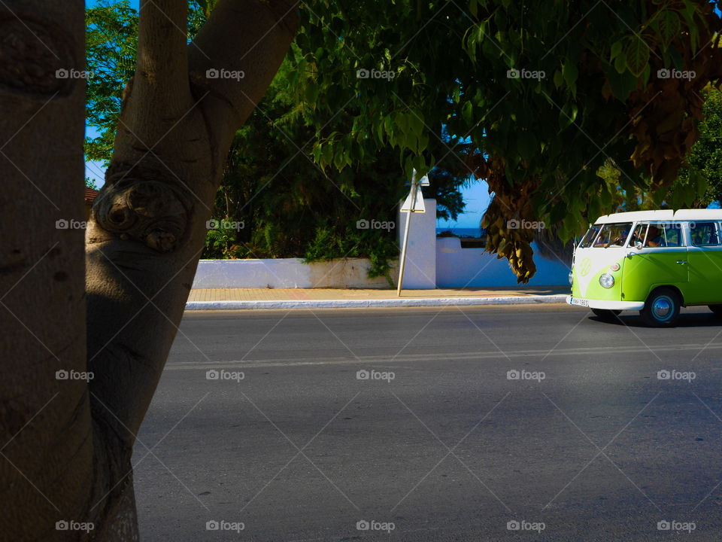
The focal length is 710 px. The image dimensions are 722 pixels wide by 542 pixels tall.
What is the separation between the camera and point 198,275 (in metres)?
18.7

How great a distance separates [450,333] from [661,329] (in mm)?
3658

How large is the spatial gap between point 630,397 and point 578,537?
3.31 metres

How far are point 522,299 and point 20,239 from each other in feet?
51.3

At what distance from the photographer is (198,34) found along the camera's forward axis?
2088mm

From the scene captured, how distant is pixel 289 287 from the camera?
1878 cm

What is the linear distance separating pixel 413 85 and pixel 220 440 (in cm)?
368

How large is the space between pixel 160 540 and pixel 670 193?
304 cm

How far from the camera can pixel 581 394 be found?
6.91m

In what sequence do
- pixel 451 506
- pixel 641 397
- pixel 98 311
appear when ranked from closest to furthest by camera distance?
1. pixel 98 311
2. pixel 451 506
3. pixel 641 397

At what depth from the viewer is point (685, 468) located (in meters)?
4.86

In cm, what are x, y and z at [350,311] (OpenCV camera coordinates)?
(-23, 84, 1481)

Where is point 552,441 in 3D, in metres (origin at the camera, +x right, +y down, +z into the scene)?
(1.47, 1.30, 5.41)

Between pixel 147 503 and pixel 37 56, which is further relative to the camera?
pixel 147 503

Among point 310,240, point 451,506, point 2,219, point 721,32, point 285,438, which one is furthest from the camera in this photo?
point 310,240

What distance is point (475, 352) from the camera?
9.38 meters

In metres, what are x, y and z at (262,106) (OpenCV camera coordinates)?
(-2.59, -4.30, 18.48)

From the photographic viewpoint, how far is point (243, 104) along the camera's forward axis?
6.62 feet

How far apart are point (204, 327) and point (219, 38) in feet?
34.3

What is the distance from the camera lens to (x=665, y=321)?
477 inches

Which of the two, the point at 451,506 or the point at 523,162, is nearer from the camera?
the point at 523,162

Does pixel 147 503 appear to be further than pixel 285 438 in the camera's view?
No

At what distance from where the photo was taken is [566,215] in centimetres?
238
